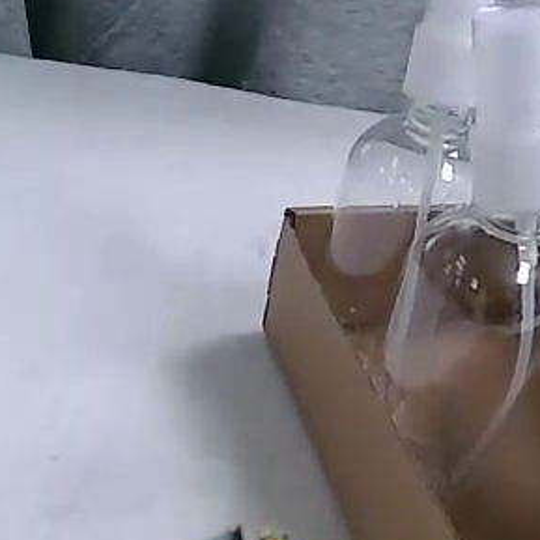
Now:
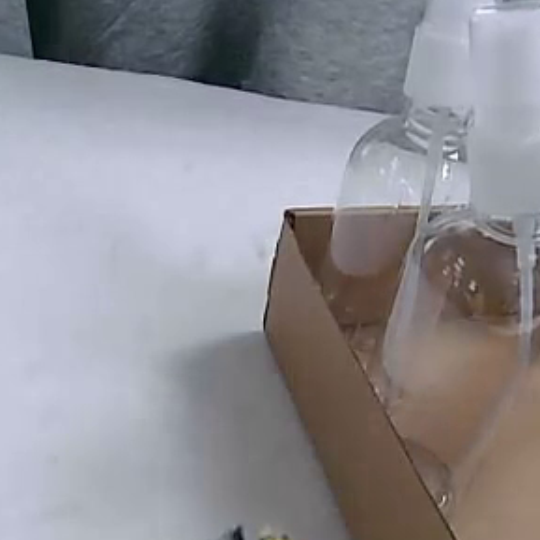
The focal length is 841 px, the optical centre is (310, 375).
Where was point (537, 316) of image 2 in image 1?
[538, 315]
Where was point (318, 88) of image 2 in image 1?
[317, 90]
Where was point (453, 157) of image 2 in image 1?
[453, 156]
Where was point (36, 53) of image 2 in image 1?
[35, 53]
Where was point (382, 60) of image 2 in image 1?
[381, 62]
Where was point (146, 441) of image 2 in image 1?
[146, 441]
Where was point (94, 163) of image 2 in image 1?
[93, 164]
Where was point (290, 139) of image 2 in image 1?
[290, 140]
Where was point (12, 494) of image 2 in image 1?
[12, 494]
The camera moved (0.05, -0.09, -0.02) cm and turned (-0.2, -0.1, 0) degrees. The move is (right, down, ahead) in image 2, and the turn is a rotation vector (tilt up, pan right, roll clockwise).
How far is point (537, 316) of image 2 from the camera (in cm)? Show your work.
Match in image 1: (538, 315)
Lens distortion: small
Without the rotation = (538, 315) rotated by (0.2, 0.1, 0) degrees = (540, 312)
Parallax in y = 312 - 316 = -4 px, too small to triangulate
Depth by eye ≈ 21.7 cm
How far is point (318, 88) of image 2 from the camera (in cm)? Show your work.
Match in image 1: (317, 90)
Lens distortion: small
Without the rotation = (317, 90) rotated by (0.2, 0.1, 0) degrees = (318, 87)
Parallax in y = 87 - 88 = -1 px, too small to triangulate
Depth by eye ≈ 45.0 cm
